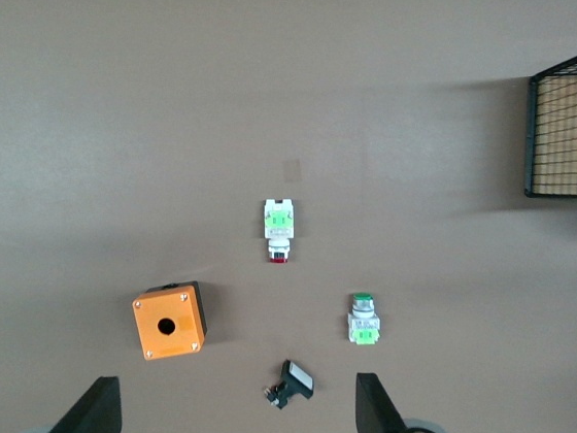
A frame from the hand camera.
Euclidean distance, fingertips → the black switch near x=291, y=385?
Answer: approx 395 millimeters
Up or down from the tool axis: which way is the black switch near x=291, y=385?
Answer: down
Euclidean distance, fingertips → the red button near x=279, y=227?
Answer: approx 357 millimeters
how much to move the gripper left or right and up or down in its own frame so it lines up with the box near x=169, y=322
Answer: 111 millimeters to the left, then 79 millimeters down
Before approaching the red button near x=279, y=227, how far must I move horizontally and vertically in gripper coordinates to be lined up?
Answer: 27 millimeters to the right, then 39 millimeters up
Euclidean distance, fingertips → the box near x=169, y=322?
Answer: approx 358 millimeters
